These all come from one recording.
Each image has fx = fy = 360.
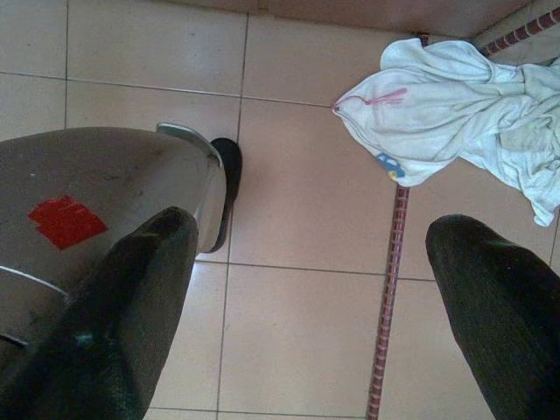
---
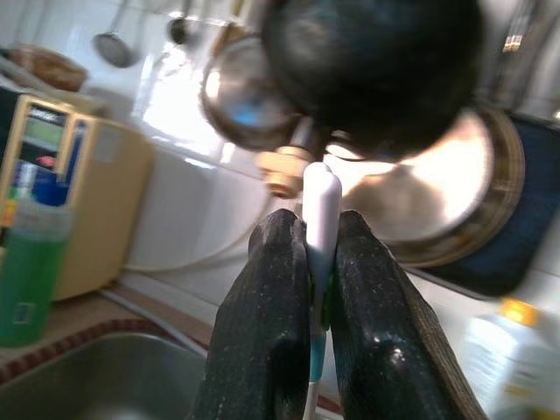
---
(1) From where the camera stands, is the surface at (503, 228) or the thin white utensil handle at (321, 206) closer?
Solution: thin white utensil handle at (321, 206)
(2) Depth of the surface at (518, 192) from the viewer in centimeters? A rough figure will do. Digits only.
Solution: 47
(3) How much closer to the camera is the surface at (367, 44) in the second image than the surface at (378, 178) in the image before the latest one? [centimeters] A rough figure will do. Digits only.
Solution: 27
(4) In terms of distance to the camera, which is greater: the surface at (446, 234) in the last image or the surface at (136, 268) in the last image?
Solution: surface at (136, 268) in the last image
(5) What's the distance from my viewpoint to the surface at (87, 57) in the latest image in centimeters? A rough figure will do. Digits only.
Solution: 69
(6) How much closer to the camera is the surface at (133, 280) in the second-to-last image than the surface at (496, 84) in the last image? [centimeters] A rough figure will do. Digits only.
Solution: 45
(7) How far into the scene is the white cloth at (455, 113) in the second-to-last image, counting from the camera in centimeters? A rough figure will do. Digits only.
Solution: 60
